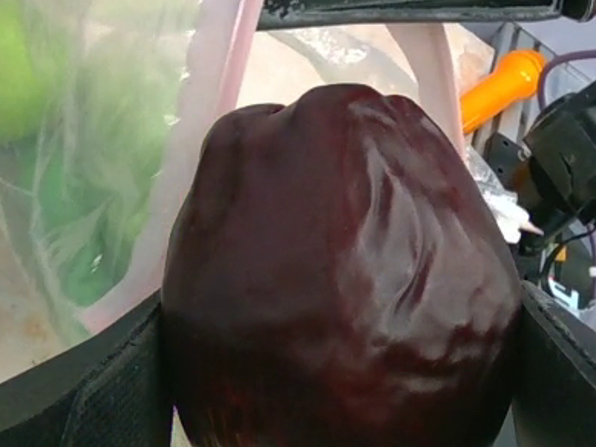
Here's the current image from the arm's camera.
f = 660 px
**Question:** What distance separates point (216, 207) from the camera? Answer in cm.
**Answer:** 12.4 cm.

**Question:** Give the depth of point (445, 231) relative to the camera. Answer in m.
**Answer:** 0.115 m.

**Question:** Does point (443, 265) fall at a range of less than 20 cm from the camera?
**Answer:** Yes.

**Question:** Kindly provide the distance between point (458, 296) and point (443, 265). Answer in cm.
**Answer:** 0.6 cm.

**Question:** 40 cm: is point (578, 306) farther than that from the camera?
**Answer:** Yes.

